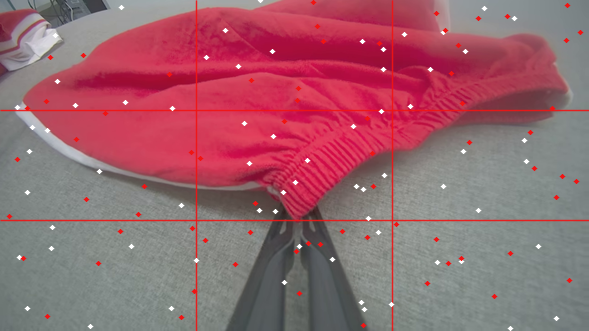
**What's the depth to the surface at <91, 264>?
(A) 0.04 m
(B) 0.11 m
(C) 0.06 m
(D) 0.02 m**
B

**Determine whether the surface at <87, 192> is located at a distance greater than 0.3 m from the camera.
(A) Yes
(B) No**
B

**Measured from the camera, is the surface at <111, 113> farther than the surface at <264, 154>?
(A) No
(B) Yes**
B

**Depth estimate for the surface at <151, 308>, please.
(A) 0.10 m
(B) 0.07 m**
A

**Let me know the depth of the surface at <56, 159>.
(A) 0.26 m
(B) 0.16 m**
B

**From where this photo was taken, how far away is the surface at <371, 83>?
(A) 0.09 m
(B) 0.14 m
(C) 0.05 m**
B

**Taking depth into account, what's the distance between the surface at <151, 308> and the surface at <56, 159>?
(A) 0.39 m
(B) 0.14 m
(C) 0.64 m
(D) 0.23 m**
B

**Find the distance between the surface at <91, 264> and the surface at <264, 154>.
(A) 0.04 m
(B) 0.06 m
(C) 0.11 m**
C

